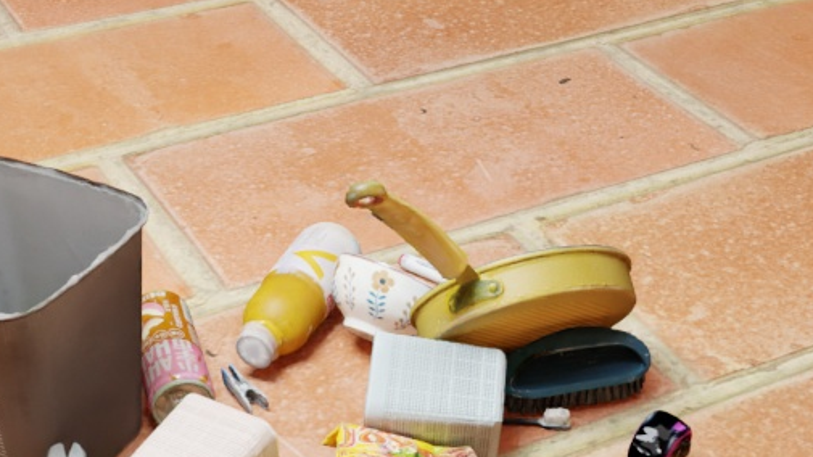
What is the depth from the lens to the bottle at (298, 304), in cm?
137.6
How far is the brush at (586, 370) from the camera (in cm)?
129.6
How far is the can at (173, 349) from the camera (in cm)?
130.5
